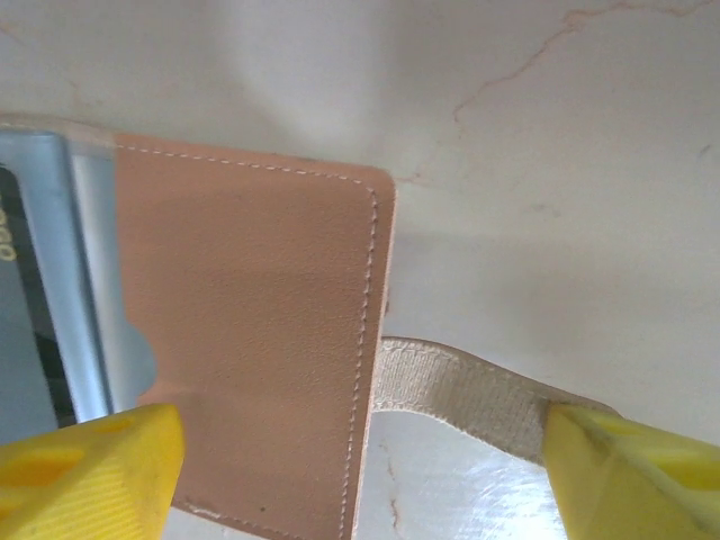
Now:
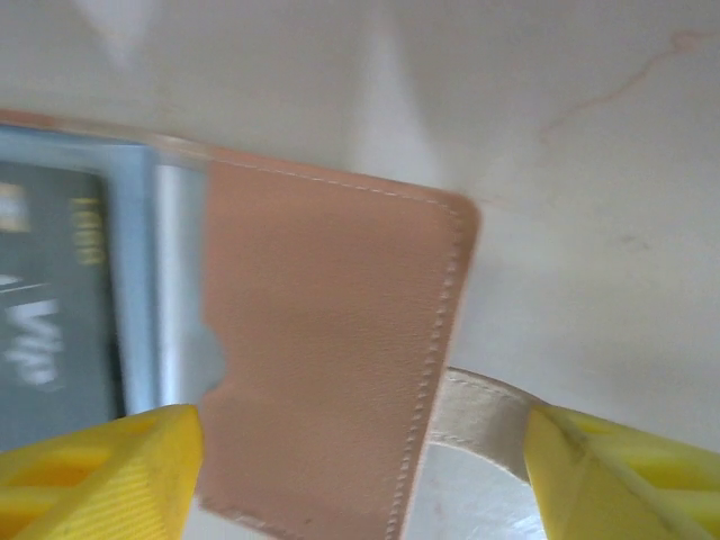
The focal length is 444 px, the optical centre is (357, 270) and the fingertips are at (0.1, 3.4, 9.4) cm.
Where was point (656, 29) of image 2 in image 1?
[552, 9]
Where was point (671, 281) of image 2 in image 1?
[581, 244]
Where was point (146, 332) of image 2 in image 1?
[85, 326]
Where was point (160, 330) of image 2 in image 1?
[98, 323]
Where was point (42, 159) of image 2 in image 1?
out of view
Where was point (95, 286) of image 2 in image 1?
[19, 283]
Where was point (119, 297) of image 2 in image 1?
[47, 293]
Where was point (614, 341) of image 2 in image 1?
[534, 298]
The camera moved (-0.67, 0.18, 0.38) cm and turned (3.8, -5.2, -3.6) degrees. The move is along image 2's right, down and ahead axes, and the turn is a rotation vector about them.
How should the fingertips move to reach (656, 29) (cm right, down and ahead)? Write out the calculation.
Same point in image 1: (552, 9)
Lens distortion: small
Corrected for the turn = (552, 9) rotated by (-3.8, 5.2, 3.6) degrees = (610, 50)
Disparity in x = 610 - 656 = -46 px
Pixels from centre = 610 - 357 = 253 px
Depth = (focal length * move right - pixels from centre * move ahead) / disparity = (444 * (-0.67) - 253 * 0.38) / (-46) = (-297.48 - 96.14) / (-46) = -393.62 / (-46) = 8.6 cm
Right of the camera = (x - centre x) * depth / focal length = (656 - 357) * 8.6 / 444 = 5.8 cm
Down from the camera = (y - centre y) * depth / focal length = (29 - 270) * 8.6 / 444 = -4.7 cm
Offset = (right, down, depth) - fingertips = (5.8, -4.7, 8.6) - (0.1, 3.4, 9.4) = (5.7, -8.1, -0.8) cm
Between the fingers? no
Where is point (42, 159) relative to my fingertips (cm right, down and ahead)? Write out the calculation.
Same point in image 1: out of view, so can't triangulate
Depth by eye ≈ 9.7 cm
Right of the camera = (x - centre x) * depth / focal length = (42 - 357) * 9.7 / 444 = -6.9 cm
Down from the camera = (y - centre y) * depth / focal length = (159 - 270) * 9.7 / 444 = -2.4 cm
Offset = (right, down, depth) - fingertips = (-6.9, -2.4, 9.7) - (0.1, 3.4, 9.4) = (-7.0, -5.8, 0.3) cm
Between the fingers? no
